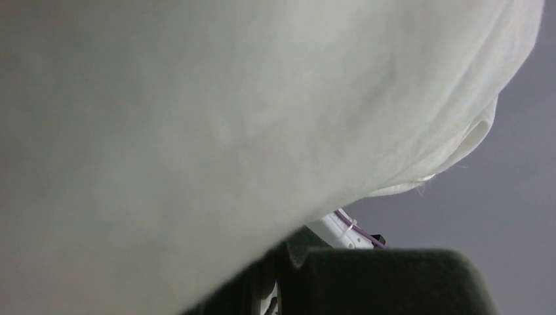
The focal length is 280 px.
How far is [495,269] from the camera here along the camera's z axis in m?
0.679

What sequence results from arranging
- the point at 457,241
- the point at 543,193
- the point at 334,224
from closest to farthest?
the point at 334,224 < the point at 543,193 < the point at 457,241

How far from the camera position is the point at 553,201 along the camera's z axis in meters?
0.599

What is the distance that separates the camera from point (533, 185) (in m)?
0.609

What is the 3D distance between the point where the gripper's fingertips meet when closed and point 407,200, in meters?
0.697

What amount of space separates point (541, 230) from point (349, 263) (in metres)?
0.839

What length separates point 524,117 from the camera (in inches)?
23.46

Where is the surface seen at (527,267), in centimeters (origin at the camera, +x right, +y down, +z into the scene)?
(58.6, 24.6, 64.4)

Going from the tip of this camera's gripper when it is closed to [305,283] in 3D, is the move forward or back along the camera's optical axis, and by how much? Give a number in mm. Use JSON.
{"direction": "back", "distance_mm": 116}

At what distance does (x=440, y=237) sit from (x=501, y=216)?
0.463 feet

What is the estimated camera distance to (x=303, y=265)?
0.116ft

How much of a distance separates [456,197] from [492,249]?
148 millimetres

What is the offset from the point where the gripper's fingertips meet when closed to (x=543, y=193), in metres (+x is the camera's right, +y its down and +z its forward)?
(0.587, 0.053, 0.454)

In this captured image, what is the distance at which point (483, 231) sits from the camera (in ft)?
2.205

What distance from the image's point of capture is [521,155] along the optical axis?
60.9 cm

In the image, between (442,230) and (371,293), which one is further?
(442,230)

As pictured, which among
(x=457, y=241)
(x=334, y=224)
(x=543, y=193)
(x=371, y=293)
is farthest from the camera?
(x=457, y=241)

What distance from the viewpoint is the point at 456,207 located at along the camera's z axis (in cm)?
69.0

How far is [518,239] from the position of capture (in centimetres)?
64.1

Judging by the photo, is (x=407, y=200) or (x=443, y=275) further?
(x=407, y=200)

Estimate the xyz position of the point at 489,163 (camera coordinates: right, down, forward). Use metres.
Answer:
(0.495, 0.008, 0.640)

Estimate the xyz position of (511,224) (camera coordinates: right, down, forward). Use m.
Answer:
(0.548, 0.146, 0.642)

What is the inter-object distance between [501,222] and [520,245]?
0.211ft

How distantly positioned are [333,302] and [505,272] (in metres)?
0.884

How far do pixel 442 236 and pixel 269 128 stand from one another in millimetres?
787
